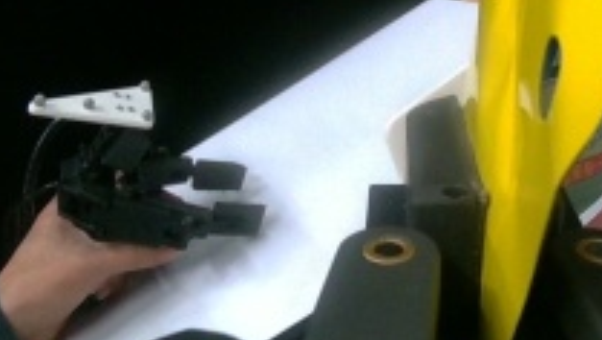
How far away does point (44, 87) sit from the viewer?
3.420ft

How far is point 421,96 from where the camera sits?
551mm

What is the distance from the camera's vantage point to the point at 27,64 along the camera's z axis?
3.348ft

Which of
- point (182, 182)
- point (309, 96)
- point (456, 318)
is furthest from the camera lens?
point (309, 96)

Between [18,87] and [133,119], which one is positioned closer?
[133,119]

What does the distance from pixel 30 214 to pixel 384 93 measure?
0.303 metres

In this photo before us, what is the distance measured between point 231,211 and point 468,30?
31.4 cm

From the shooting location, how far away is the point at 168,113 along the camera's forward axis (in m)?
1.155

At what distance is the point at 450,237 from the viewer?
78mm

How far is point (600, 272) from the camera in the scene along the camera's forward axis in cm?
6.7

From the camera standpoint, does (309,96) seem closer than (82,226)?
No

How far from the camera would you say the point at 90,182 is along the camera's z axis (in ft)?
1.418

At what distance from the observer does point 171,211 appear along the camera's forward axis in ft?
1.448

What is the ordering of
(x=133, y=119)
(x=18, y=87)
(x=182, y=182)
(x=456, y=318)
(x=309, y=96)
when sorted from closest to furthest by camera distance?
(x=456, y=318)
(x=133, y=119)
(x=182, y=182)
(x=309, y=96)
(x=18, y=87)

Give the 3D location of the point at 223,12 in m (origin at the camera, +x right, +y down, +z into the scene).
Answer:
(-0.136, -0.286, 1.151)

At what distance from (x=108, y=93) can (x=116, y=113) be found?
0.021 meters

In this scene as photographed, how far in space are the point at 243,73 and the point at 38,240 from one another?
0.793 meters

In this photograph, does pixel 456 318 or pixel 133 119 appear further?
pixel 133 119

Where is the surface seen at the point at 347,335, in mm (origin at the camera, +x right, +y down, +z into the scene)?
(5, 16, 61)

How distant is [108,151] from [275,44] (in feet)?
2.714

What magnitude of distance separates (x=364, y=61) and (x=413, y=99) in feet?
0.365

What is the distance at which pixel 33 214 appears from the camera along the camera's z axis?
0.480m

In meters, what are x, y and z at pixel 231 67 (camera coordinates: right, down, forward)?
(-0.124, -0.193, 1.191)
